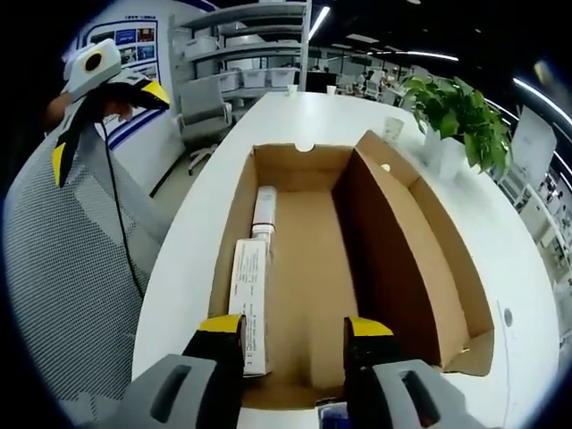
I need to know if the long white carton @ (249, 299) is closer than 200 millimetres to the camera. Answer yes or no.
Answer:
yes
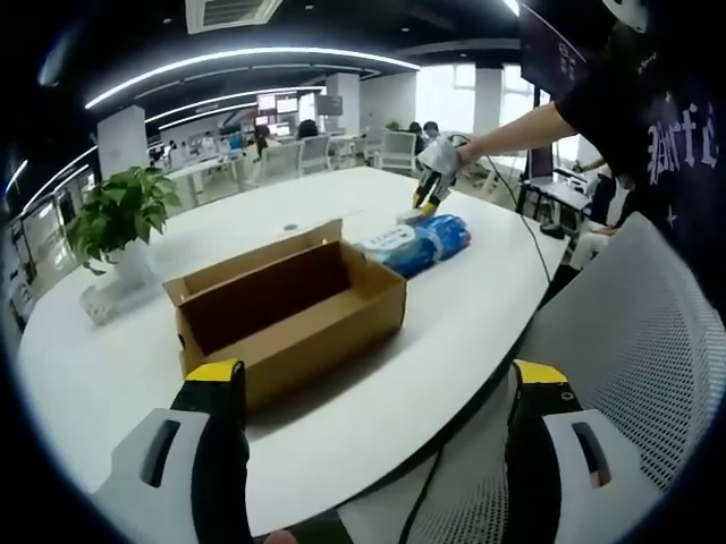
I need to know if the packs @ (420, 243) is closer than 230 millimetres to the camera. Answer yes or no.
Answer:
no
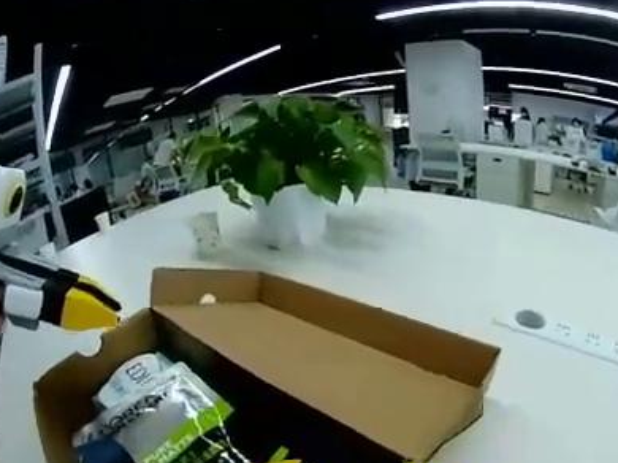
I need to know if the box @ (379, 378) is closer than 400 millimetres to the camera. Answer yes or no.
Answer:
yes
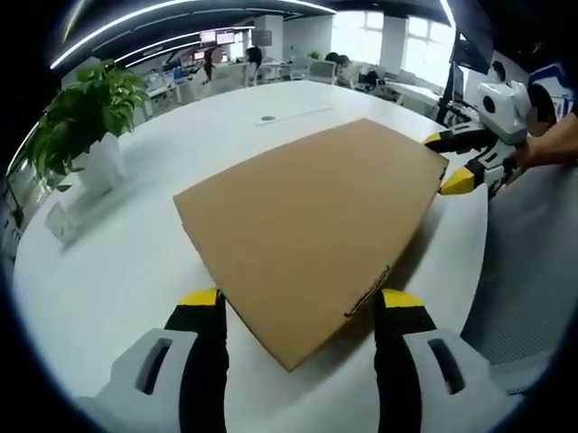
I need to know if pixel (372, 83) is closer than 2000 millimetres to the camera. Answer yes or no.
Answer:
no
